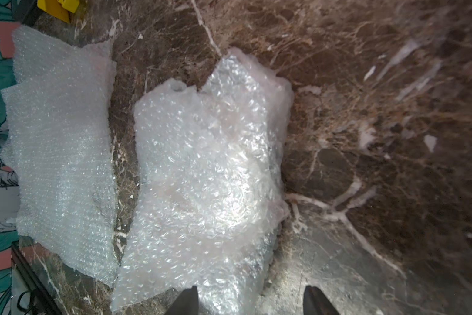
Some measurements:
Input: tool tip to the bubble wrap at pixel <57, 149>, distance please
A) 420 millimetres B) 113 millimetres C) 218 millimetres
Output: A) 420 millimetres
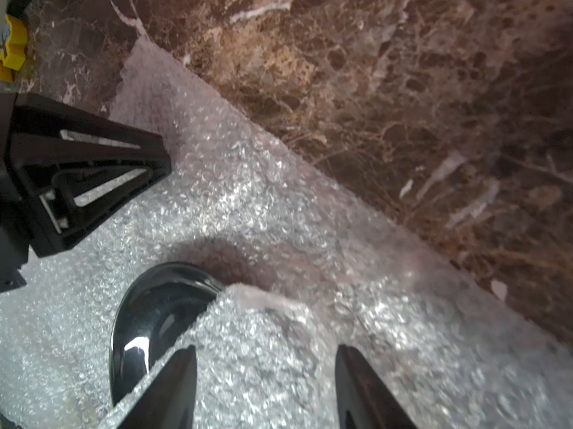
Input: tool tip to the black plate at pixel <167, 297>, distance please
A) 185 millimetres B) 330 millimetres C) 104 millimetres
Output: C) 104 millimetres
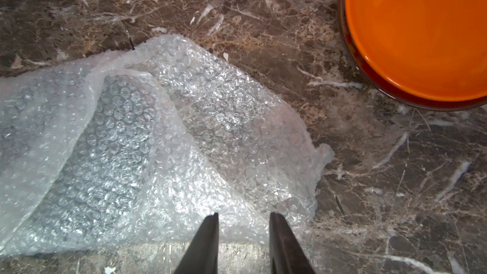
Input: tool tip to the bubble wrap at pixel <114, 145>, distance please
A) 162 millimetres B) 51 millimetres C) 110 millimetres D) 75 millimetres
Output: A) 162 millimetres
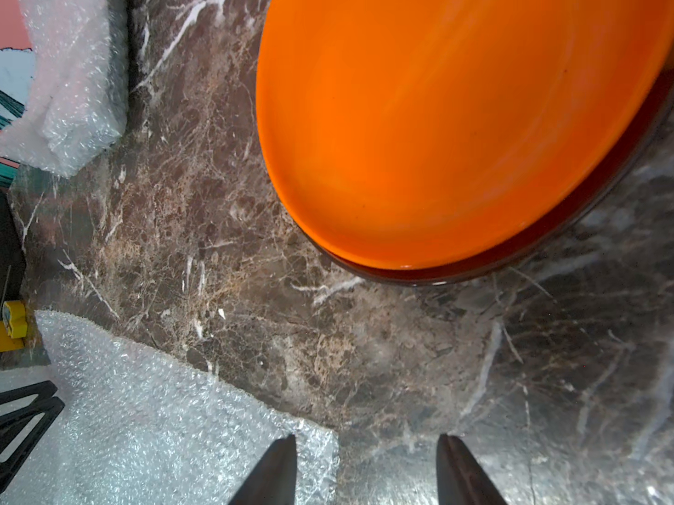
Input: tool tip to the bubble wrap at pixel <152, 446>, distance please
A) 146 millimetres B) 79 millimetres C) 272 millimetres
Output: C) 272 millimetres
